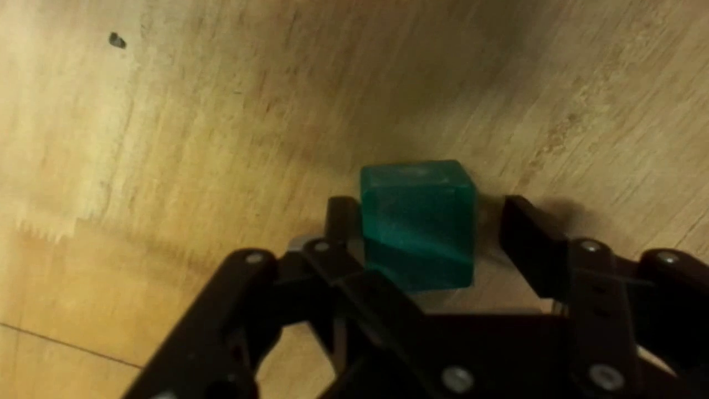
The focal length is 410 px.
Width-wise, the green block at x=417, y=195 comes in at 4.0 centimetres.
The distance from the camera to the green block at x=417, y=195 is 14.2 centimetres.
